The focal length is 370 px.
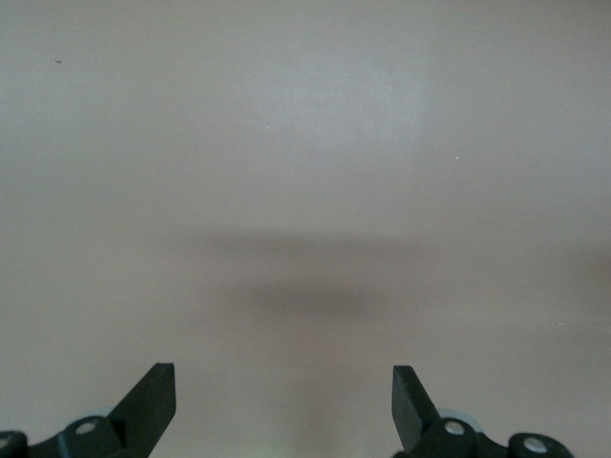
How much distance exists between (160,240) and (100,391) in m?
0.283

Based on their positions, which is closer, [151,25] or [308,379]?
[151,25]

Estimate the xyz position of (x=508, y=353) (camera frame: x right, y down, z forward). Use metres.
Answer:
(0.310, 0.187, 0.569)

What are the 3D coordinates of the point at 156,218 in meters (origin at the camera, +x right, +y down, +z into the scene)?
(-0.228, -0.021, 0.551)

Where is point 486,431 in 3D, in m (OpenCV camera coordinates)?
(0.288, 0.322, 0.594)

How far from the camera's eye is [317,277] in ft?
1.831

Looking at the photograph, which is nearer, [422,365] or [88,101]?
[88,101]

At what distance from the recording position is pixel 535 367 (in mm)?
572

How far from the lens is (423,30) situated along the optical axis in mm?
490

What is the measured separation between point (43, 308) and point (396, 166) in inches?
23.22

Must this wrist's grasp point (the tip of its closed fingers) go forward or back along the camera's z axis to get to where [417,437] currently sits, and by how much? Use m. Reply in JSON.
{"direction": "back", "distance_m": 0.048}

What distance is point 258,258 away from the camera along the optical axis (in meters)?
0.556

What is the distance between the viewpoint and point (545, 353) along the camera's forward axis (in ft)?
1.861

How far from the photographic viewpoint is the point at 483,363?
0.574 meters

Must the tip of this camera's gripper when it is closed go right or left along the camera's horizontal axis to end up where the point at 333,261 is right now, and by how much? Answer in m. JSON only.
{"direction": "right", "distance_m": 0.048}

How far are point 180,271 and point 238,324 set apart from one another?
12.1cm

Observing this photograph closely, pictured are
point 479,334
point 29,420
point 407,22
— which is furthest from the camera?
point 29,420

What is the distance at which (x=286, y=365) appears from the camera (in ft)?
1.923

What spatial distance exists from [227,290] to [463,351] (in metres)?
0.377

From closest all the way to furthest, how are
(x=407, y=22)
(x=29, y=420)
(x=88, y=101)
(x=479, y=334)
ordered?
(x=407, y=22) → (x=88, y=101) → (x=479, y=334) → (x=29, y=420)

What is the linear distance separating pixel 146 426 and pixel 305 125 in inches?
17.80

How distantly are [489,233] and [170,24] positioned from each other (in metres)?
0.536

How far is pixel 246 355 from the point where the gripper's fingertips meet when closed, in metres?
0.450

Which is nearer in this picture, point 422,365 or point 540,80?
point 540,80

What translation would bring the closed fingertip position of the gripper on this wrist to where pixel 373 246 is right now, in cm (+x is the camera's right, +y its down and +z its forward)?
(10.7, -4.2, 38.3)

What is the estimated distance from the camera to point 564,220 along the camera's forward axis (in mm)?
529

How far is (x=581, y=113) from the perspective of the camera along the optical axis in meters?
0.502
